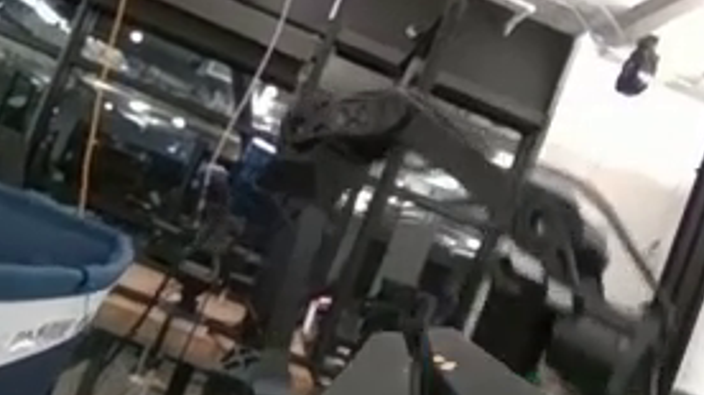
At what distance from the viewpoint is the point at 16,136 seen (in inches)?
193.14

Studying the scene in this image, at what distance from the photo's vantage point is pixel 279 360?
786 millimetres

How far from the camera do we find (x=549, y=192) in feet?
2.058

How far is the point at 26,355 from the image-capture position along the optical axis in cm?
28.2

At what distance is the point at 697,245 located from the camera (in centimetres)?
77.5

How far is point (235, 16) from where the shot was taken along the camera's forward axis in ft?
17.203

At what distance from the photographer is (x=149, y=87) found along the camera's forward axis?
5103 mm

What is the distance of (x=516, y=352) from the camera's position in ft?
2.015
